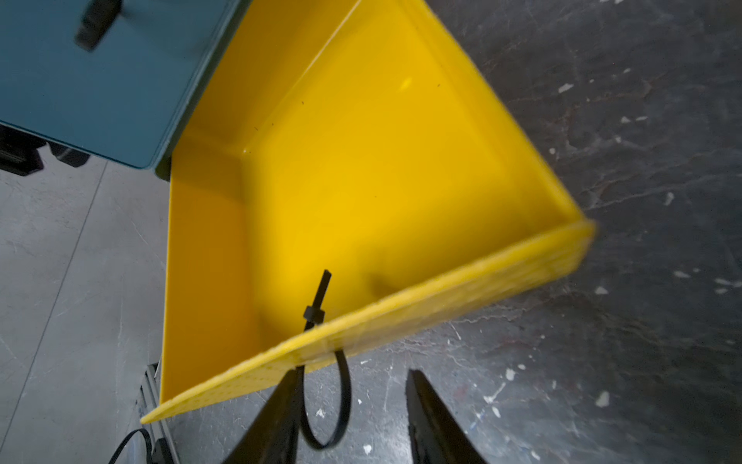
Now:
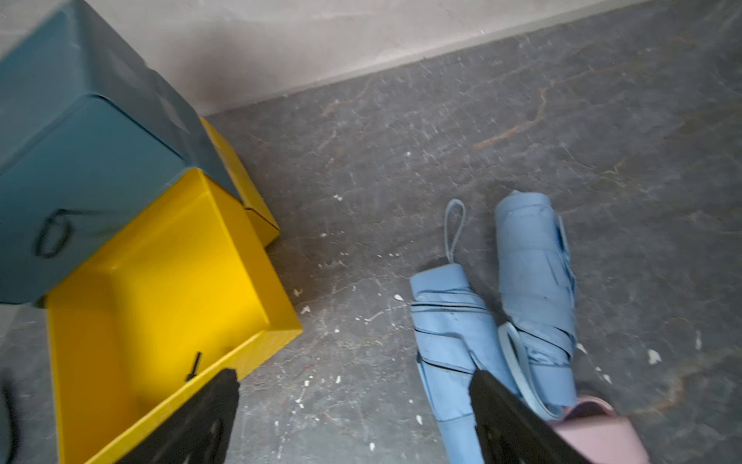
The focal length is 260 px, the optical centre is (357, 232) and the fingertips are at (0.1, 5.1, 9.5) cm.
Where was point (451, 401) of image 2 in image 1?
out of view
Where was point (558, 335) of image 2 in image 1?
out of view
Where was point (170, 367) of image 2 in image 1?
[293, 287]
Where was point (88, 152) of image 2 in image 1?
out of view
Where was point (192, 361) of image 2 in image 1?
[317, 284]
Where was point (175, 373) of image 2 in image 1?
[297, 296]
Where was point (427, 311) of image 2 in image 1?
out of view
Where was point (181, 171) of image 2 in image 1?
out of view
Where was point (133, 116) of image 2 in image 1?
out of view
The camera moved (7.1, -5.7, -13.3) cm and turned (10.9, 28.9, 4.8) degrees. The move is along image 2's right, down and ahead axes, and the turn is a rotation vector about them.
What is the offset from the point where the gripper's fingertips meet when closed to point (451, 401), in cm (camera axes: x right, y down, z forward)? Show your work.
Match in image 1: out of view, so can't triangulate
Estimated depth ≈ 21.1 cm
Right of the camera ≈ 7.7 cm
Down from the camera ≈ 12.8 cm
From the fingertips = (right, down, depth) − fingertips = (7.7, 12.8, 21.1) − (0.1, 5.1, 9.5) = (7.6, 7.7, 11.6) cm
Would closing now pinch that exact spot? no
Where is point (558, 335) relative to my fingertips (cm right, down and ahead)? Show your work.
Match in image 1: out of view, so can't triangulate
Estimated depth ≈ 19.4 cm
Right of the camera ≈ 15.0 cm
Down from the camera ≈ 7.2 cm
From the fingertips = (right, down, depth) − fingertips = (15.0, 7.2, 19.4) − (0.1, 5.1, 9.5) = (14.9, 2.1, 9.9) cm
Would closing now pinch that exact spot? no
